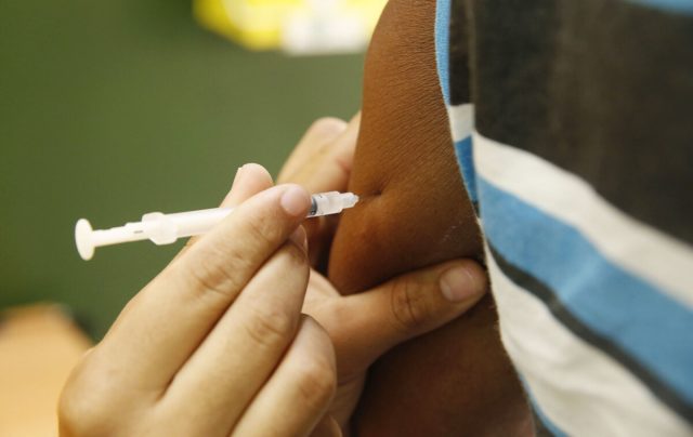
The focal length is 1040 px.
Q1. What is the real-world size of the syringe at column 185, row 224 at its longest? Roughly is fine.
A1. Looks like 113 millimeters.

